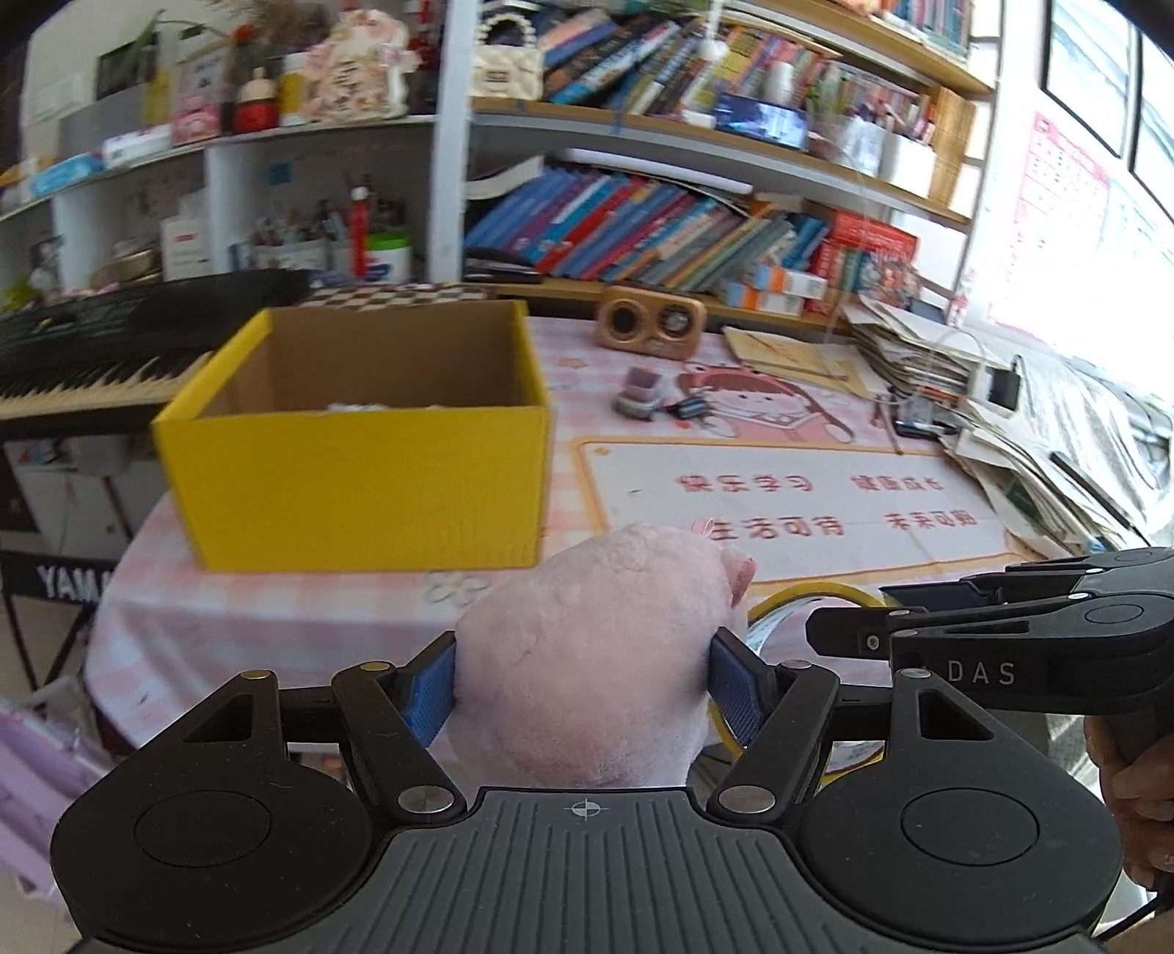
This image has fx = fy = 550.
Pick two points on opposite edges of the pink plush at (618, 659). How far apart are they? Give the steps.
Real span ≈ 6.2 cm
Opposite edges: (456, 647), (706, 666)
Span in pixels = √((706 − 456)² + (666 − 647)²) = 251 px
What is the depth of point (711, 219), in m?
0.821
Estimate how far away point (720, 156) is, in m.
0.814
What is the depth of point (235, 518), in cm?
29.0
